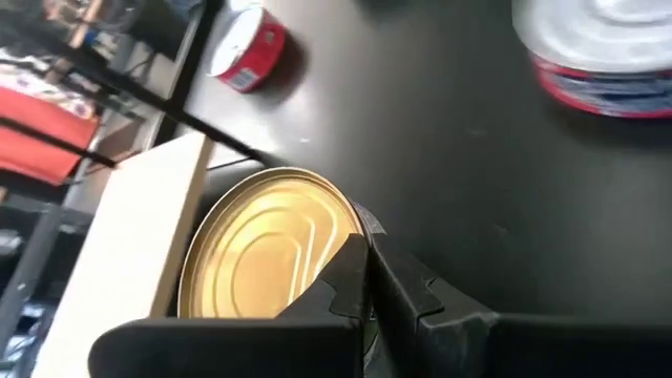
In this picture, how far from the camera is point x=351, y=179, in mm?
210 millimeters.

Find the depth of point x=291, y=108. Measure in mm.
280 millimeters.

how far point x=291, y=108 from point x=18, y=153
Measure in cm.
482.9 centimeters.

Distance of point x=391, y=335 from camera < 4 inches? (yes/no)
Yes.

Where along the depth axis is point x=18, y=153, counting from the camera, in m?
3.653 meters.

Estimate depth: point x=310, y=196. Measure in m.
0.133 meters.

